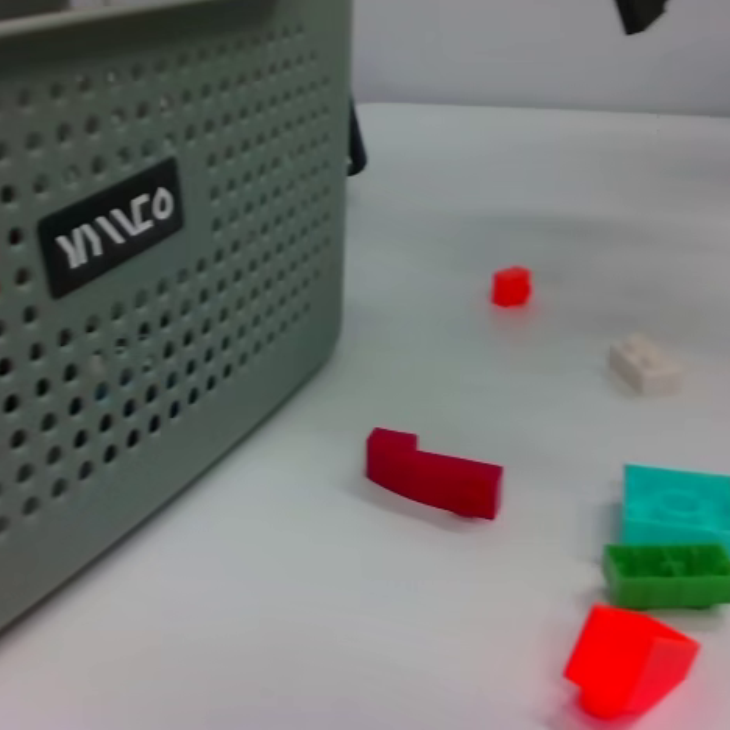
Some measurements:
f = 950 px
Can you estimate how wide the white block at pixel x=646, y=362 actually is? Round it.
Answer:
Approx. 0.02 m.
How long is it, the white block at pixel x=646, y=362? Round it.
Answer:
Approx. 0.03 m.
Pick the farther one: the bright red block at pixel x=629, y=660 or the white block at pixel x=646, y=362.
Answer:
The white block.
